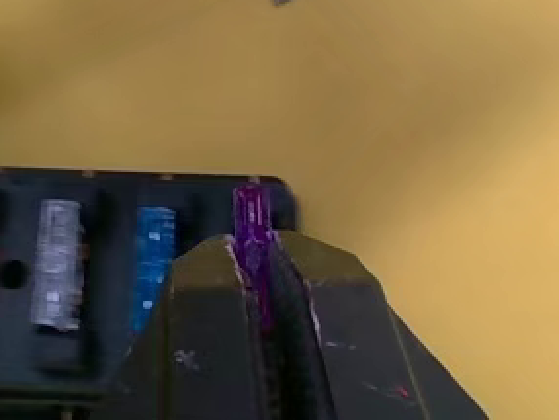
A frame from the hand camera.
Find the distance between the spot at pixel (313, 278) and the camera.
About 8.2 cm.

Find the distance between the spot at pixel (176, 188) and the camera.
About 13.7 cm.

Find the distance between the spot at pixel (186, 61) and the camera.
About 16.4 cm.

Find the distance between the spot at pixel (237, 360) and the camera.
About 6.9 cm.

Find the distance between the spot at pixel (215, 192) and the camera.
About 13.7 cm.

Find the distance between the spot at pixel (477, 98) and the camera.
About 17.1 cm.

